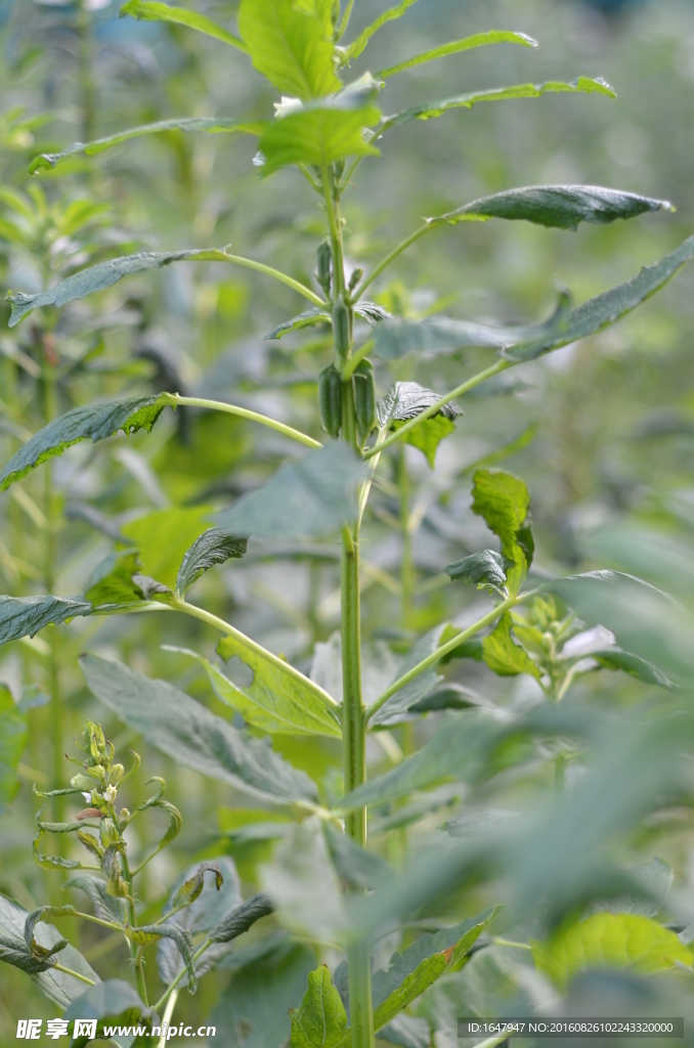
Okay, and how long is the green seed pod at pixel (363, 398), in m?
0.026 metres
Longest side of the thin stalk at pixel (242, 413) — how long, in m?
0.052 metres
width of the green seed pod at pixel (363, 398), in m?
0.007 metres
